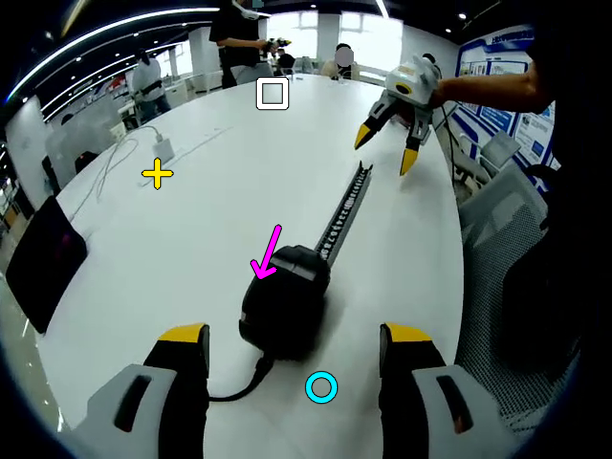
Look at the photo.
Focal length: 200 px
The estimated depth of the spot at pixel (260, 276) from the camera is 0.122 m.
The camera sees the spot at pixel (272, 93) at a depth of 0.815 m.
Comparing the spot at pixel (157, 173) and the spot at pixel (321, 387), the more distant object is the spot at pixel (157, 173).
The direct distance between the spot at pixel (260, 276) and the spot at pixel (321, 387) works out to 0.125 m.
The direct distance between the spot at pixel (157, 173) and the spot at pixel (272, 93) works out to 0.747 m.
